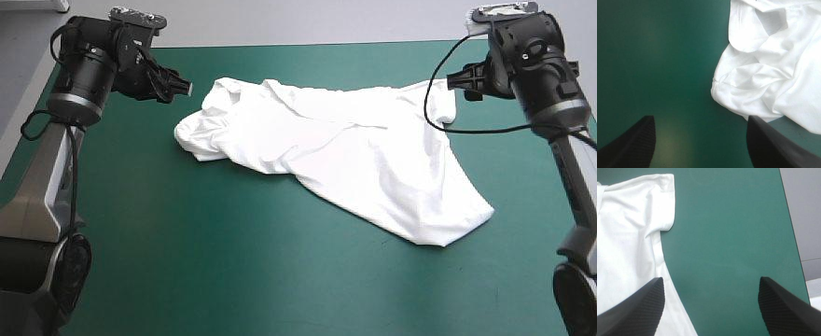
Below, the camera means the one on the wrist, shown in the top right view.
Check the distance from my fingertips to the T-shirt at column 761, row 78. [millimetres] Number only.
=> 210
